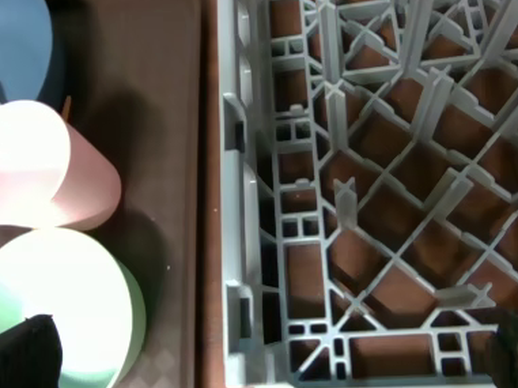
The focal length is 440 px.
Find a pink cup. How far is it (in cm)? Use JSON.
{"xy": [37, 180], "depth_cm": 29.3}
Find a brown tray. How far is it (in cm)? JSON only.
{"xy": [128, 17], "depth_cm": 37.6}
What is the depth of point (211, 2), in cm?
36.7
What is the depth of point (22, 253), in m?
0.28
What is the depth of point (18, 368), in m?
0.08
